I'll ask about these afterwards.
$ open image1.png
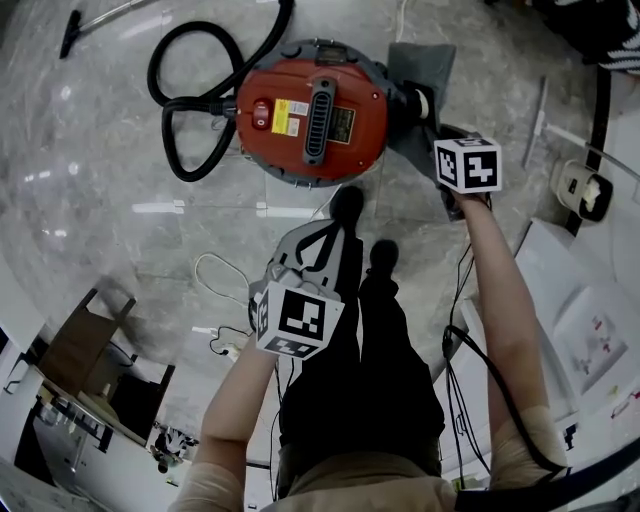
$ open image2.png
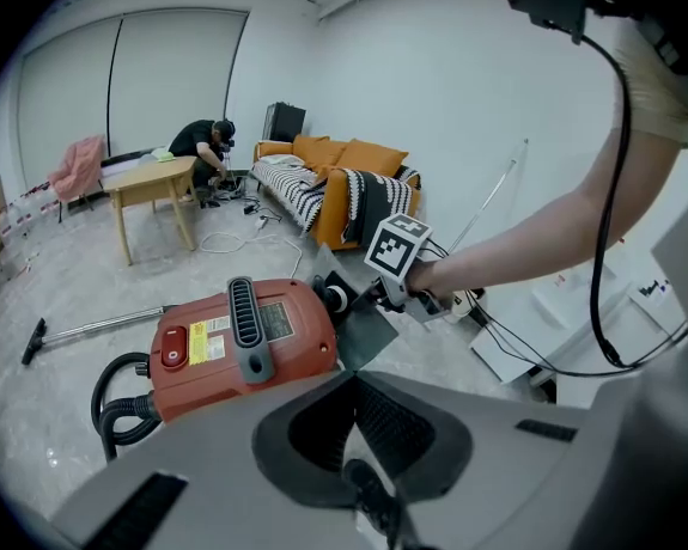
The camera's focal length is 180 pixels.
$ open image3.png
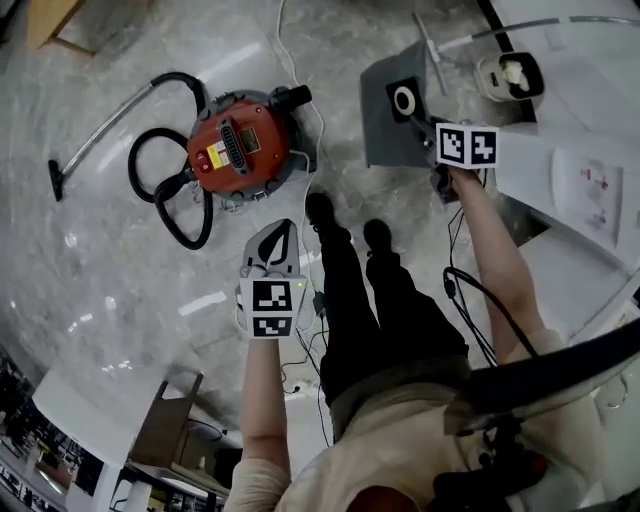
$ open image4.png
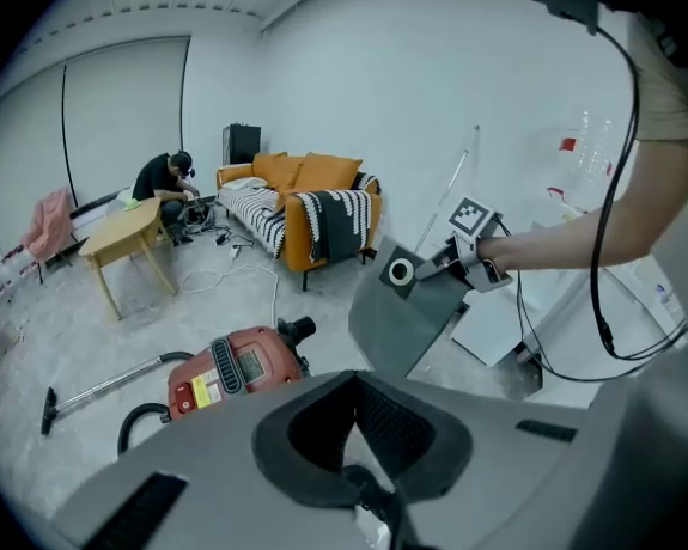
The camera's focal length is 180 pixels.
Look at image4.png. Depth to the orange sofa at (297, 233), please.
The depth is 33.4 inches.
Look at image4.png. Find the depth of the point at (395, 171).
Approximately 43.4 inches.
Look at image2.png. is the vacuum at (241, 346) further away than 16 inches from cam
no
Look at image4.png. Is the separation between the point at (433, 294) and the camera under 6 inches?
no
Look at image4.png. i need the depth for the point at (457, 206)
That's 10.8 inches.
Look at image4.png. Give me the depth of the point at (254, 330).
The depth is 13.8 inches.
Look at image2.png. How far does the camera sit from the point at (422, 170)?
It's 43.5 inches away.
